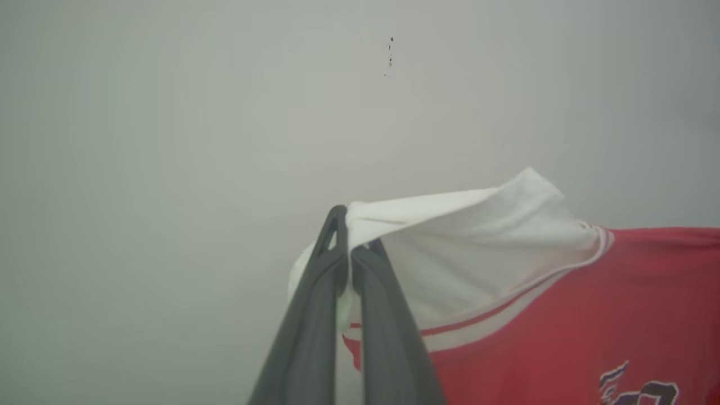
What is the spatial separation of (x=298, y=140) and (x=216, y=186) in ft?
0.431

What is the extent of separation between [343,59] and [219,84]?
0.560ft

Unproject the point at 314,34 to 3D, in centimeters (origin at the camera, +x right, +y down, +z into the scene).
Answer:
(-5.9, -21.6, 37.4)

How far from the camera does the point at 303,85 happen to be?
0.380m

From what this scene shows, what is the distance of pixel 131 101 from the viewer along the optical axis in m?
0.349

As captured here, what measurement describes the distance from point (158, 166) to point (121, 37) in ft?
0.544

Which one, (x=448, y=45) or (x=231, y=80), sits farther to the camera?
(x=448, y=45)

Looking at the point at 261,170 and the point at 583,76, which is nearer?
the point at 261,170

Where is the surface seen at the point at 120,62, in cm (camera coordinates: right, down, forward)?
(-30.3, -16.6, 33.9)

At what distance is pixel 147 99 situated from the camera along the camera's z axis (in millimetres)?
353

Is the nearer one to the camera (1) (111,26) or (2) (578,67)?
(1) (111,26)

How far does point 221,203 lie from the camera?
15.61 inches

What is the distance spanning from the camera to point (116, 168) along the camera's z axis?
1.174 feet

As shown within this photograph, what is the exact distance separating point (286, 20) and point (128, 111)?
0.783 ft

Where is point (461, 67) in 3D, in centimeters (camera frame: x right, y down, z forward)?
(16.1, -19.5, 42.7)

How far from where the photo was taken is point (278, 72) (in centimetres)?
37.2

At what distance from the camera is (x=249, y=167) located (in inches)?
15.17

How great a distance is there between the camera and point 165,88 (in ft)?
1.163

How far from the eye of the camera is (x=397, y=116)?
0.424 metres

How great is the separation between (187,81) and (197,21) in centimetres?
7.7

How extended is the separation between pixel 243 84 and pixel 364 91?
0.167m
